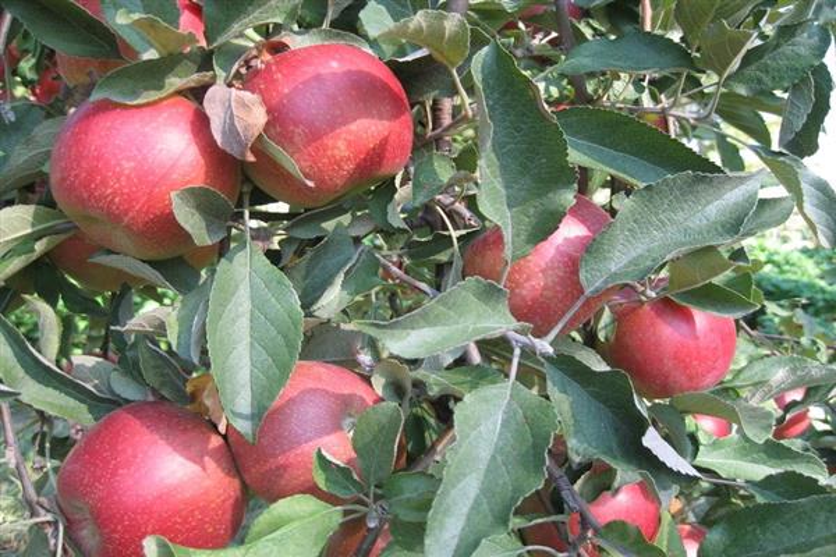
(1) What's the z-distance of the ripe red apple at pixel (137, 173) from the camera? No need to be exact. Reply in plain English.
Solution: Approximately 24 inches.
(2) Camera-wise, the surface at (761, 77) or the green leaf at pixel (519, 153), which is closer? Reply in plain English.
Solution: The closer one is the green leaf at pixel (519, 153).
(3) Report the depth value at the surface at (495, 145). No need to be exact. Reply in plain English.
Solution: Maybe 22 inches.
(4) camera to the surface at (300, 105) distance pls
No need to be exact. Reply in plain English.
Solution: About 23 inches from the camera.
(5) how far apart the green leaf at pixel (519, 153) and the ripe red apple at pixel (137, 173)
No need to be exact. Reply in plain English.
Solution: About 6 inches, straight-line.
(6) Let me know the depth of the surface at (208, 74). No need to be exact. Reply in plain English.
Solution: That's 24 inches.
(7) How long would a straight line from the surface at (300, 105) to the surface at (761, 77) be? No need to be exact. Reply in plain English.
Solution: My estimate is 9 inches.
